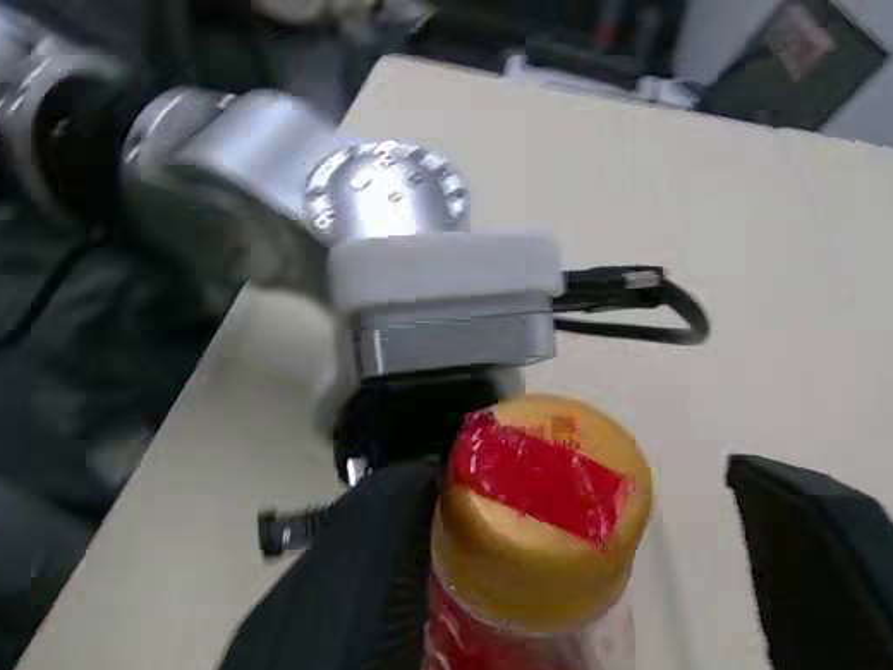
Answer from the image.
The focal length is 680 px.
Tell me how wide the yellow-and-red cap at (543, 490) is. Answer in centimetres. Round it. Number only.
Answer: 3
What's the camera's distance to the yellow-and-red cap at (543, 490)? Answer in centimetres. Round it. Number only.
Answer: 10
